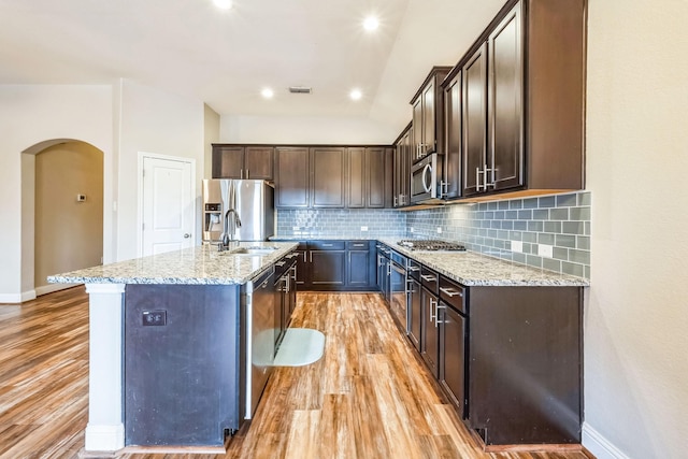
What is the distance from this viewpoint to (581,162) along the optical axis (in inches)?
68.0

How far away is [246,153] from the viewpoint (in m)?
5.25

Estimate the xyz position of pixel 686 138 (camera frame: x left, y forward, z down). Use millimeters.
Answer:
(-1329, 1245, -355)

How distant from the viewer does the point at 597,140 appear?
1658 mm

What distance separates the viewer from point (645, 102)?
1406 millimetres

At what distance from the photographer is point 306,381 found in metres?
2.38

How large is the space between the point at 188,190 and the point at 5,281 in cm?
278

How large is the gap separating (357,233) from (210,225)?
2.41 m

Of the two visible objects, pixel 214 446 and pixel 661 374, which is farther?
pixel 214 446

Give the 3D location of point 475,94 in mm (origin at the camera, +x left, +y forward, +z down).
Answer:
(-922, 2246, -948)

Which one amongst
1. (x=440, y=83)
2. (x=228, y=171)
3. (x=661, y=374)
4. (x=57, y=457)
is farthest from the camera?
(x=228, y=171)

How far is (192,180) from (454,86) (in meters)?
3.87

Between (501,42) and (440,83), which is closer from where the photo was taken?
(501,42)

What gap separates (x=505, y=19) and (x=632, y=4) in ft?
1.90

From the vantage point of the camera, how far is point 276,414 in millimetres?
1980

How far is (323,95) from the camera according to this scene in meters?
4.56

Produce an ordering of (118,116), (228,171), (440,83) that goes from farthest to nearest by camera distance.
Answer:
(228,171), (118,116), (440,83)

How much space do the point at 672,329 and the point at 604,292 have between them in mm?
322

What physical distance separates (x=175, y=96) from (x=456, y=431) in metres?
5.15

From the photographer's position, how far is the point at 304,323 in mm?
3689

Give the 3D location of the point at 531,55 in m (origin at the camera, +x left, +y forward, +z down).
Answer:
(-0.98, 1.67, -0.91)

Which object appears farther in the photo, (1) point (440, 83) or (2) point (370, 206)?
(2) point (370, 206)

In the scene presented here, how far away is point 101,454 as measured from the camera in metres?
1.62
